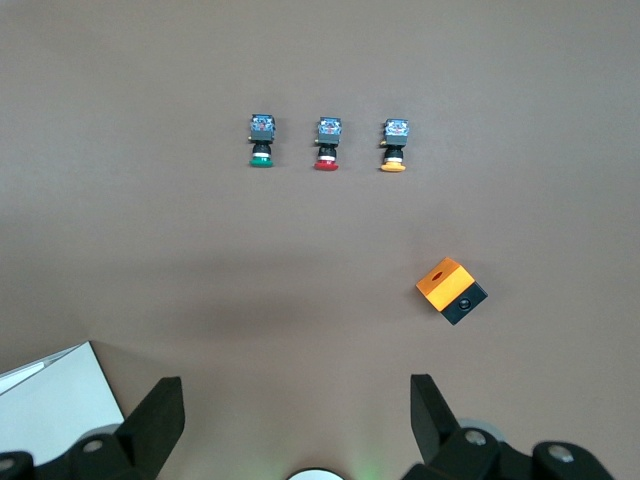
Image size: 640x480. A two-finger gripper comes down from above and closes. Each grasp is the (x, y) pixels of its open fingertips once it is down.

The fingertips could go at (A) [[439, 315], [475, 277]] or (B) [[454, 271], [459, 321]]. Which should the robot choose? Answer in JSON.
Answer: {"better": "A", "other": "finger_hits_object"}

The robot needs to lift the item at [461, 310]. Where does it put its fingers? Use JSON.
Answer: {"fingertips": [[430, 310], [472, 271]]}

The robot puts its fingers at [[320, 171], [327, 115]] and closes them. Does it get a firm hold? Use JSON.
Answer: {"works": true}

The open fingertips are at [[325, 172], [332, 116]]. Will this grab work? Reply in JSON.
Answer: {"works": true}

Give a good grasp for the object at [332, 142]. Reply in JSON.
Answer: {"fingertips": [[309, 143], [345, 145]]}

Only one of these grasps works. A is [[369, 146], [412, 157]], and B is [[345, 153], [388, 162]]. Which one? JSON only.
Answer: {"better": "A", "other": "finger_hits_object"}

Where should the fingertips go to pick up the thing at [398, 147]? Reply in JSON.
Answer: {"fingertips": [[375, 155], [414, 128]]}

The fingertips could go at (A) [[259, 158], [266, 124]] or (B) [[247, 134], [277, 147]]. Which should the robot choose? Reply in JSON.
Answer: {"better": "B", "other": "too_narrow"}

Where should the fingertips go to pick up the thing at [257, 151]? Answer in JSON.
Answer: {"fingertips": [[246, 139], [279, 143]]}

